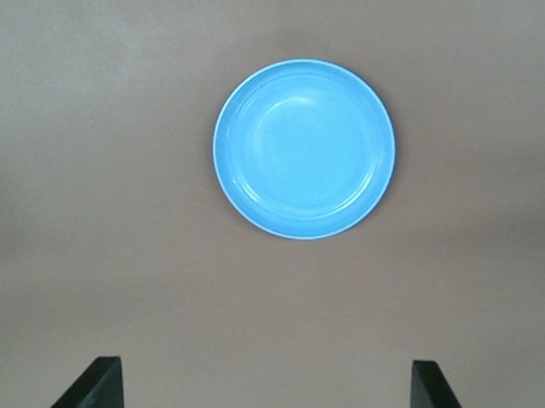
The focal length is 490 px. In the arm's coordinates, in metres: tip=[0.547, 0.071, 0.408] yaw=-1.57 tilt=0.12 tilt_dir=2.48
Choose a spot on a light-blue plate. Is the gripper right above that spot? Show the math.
Light-blue plate: pixel (304, 147)
Spot straight below the gripper: (317, 168)
Offset right in the image ≈ -0.014 m
Offset up in the image ≈ 0.023 m
Image right, in the arm's axes = (cos(yaw), sin(yaw)) = (cos(-1.57), sin(-1.57)) = (0.001, -1.000)
Image up, in the arm's axes = (-sin(yaw), cos(yaw)) = (1.000, 0.001)
Move = offset right × image right + offset up × image up = -0.014 × (0.001, -1.000) + 0.023 × (1.000, 0.001) = (0.023, 0.014) m
Target = tip + move = (0.547, 0.071) + (0.023, 0.014) = (0.570, 0.085) m
Distance to move = √(0.023² + 0.014²) = 0.027 m
Lined up (within 0.02 m)? 0.027 ≥ 0.02, so no
